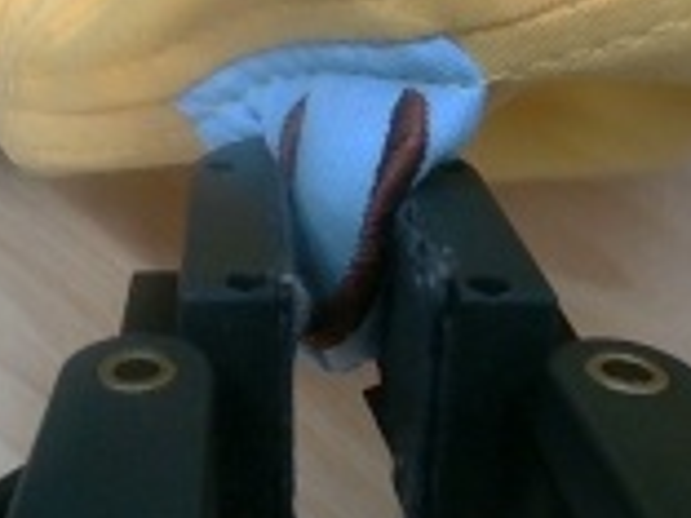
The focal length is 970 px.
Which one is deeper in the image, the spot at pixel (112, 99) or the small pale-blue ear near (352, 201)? The spot at pixel (112, 99).
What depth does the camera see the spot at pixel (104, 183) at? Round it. 8 inches.
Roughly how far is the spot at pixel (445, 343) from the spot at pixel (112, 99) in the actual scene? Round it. 2 inches.
